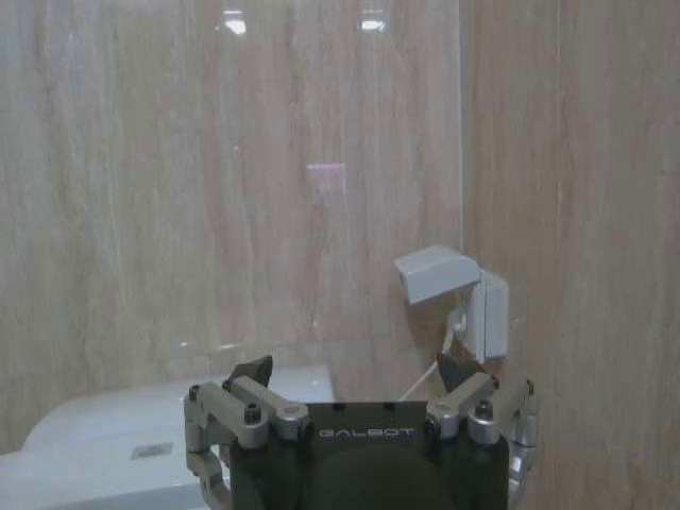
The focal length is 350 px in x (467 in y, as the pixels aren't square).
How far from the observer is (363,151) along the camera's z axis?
1.961 feet

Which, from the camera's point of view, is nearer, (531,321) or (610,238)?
(610,238)

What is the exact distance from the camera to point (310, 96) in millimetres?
589

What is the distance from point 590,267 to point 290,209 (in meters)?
0.430

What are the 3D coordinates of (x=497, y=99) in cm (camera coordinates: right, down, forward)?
(23.6, -18.8, 52.6)

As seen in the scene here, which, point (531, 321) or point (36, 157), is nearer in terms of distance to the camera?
point (531, 321)

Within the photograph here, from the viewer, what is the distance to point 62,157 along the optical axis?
1.822ft

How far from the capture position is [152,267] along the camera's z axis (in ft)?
1.897

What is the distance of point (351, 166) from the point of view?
1.958 ft

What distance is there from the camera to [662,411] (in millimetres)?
302

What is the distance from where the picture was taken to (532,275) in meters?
0.465

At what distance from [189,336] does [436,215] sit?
1.500 feet

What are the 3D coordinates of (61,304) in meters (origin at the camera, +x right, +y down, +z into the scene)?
(-0.468, 0.052, 0.562)

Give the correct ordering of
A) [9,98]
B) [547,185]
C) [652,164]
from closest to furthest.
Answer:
[652,164] → [547,185] → [9,98]

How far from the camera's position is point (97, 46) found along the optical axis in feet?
1.824

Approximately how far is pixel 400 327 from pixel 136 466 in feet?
1.356

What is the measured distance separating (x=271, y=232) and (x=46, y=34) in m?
0.427

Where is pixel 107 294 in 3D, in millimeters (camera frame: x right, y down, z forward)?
(-397, 41, 571)

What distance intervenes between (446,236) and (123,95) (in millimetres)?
575

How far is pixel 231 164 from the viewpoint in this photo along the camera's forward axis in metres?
0.584

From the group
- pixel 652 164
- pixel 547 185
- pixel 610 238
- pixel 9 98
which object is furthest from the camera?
pixel 9 98

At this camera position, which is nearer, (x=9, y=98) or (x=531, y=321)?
(x=531, y=321)

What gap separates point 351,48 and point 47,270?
1.892 ft
